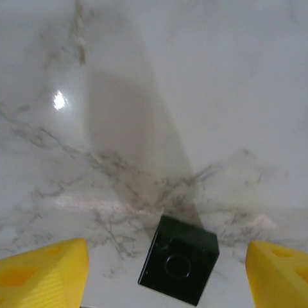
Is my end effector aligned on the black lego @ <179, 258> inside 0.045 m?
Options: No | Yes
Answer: Yes
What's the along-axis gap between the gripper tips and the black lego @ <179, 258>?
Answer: 1.9 cm
